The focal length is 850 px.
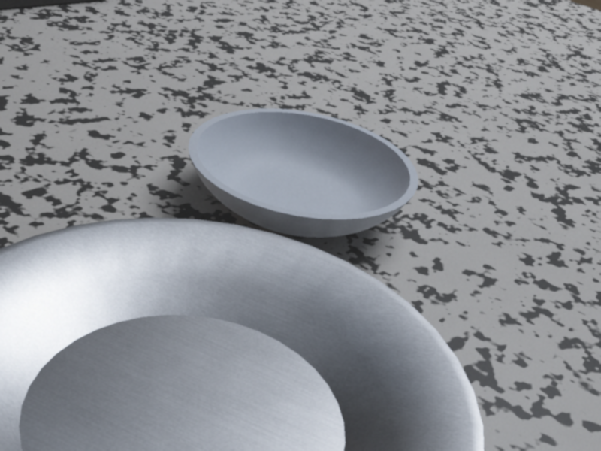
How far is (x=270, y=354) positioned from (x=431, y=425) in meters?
0.052

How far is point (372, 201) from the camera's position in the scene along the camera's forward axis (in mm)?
326

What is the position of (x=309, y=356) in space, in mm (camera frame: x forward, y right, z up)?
(244, 3, -38)

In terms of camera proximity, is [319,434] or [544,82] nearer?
[319,434]

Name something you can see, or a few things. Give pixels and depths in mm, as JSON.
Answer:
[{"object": "bowl", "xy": [301, 171], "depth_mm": 342}]

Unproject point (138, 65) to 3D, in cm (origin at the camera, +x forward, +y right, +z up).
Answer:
(42.0, -8.0, 7.9)

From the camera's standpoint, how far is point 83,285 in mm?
245

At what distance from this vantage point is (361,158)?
343 mm

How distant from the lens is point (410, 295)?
11.32 inches

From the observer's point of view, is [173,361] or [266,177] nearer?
[173,361]

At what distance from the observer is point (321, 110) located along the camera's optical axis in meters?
0.408

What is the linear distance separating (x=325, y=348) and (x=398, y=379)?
2.5 centimetres

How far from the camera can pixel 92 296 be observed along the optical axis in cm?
24.5

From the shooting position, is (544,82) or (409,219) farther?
(544,82)

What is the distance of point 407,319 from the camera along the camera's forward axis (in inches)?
9.70

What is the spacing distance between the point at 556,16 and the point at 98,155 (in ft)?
1.371

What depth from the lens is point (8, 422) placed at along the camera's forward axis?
20.4 centimetres

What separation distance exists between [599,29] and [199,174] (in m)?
0.427
